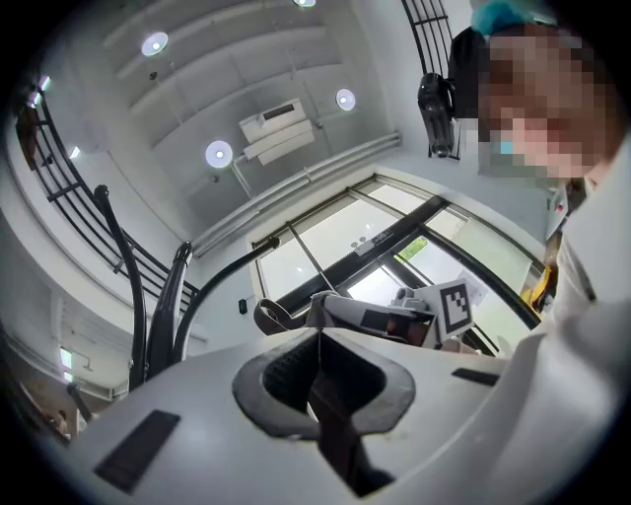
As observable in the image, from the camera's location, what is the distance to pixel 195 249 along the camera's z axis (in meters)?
2.825

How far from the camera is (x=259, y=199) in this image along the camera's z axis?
2.862 m

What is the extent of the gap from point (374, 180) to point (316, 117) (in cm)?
234.6

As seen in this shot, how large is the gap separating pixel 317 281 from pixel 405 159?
3.675 metres

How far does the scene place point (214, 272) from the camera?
99.91 inches

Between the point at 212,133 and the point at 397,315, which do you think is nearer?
the point at 397,315

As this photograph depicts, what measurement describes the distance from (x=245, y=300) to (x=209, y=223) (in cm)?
299.4

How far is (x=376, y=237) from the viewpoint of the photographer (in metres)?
2.104

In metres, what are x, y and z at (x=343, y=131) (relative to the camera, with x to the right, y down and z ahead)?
(0.739, -3.577, 3.650)

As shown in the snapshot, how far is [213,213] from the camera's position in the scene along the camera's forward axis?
11.288 ft

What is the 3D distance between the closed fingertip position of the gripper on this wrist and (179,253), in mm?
265

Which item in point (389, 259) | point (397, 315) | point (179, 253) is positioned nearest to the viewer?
point (397, 315)

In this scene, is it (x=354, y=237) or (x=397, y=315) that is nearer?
(x=397, y=315)

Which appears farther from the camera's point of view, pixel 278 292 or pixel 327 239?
pixel 327 239

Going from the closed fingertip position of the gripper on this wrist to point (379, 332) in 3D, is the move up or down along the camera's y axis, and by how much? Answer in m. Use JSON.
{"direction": "down", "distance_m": 0.030}

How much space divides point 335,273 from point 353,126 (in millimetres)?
4455

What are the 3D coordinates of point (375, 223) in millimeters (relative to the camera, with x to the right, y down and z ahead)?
(1023, -537, 2571)

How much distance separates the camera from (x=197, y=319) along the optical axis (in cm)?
190.1

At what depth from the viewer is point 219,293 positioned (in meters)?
2.108

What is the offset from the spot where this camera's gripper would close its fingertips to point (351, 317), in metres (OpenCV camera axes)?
(0.027, 0.014, 0.039)

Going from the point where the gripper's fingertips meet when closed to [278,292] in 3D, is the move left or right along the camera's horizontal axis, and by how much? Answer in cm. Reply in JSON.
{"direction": "left", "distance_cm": 63.7}

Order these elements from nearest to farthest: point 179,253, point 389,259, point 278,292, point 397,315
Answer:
point 397,315, point 179,253, point 389,259, point 278,292

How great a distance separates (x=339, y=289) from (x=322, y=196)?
2.303 metres

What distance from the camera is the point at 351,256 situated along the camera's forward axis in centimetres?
207.0

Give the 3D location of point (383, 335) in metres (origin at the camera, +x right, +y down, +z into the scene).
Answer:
(0.067, 0.086, 0.137)

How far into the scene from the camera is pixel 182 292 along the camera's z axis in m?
1.940

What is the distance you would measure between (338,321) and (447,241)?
2.374 metres
